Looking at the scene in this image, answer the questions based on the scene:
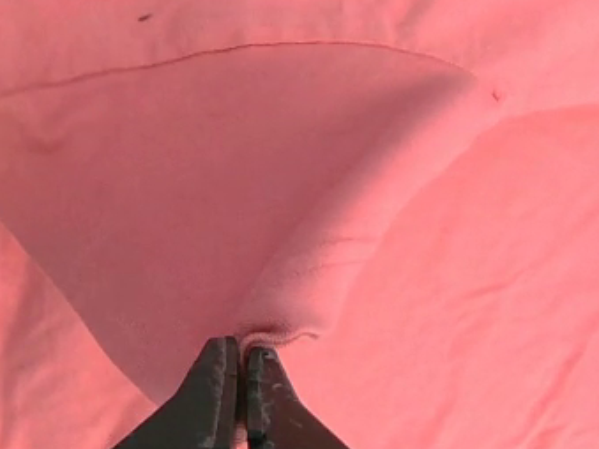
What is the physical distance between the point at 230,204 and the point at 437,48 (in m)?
0.14

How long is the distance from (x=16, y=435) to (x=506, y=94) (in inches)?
11.17

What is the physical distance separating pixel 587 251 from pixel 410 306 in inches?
4.95

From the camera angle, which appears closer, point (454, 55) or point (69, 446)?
point (69, 446)

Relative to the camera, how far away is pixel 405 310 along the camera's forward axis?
360 millimetres

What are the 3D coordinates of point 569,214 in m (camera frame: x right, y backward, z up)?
(0.153, -0.403, 0.005)

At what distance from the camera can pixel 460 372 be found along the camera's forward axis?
0.38 meters

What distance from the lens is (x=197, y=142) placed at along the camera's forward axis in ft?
0.91

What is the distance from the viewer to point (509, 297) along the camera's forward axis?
392 mm

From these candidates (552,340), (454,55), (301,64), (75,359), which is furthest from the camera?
(552,340)

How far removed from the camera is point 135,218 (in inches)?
10.36

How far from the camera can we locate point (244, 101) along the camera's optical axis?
0.29 meters

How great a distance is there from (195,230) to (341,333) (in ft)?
0.36

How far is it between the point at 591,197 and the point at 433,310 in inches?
4.78

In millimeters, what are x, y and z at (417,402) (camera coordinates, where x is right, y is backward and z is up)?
(64, -372, -96)

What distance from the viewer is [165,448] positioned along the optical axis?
8.4 centimetres

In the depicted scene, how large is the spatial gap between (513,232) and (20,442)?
0.27 meters

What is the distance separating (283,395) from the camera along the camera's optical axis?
4.21 inches

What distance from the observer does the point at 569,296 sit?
412 millimetres

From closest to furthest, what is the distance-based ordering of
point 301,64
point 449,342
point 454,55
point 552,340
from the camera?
point 301,64, point 454,55, point 449,342, point 552,340

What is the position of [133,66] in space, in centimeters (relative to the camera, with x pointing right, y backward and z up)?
(-6.7, -27.8, 6.4)

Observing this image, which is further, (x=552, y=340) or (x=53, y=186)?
(x=552, y=340)
